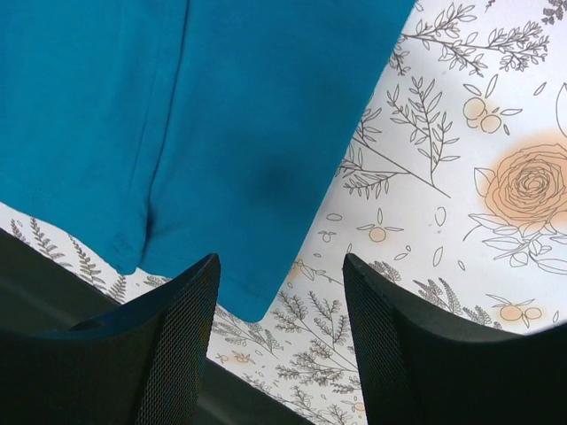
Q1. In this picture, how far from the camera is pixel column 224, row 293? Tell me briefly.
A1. From the lens, pixel column 224, row 293 is about 23.3 cm away.

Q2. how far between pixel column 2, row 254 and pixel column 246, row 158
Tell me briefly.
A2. The distance from pixel column 2, row 254 to pixel column 246, row 158 is 22.8 cm.

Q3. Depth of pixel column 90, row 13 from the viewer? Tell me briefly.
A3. The z-distance from the camera to pixel column 90, row 13 is 17.0 cm.

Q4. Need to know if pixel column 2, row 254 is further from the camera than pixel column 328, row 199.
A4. Yes.

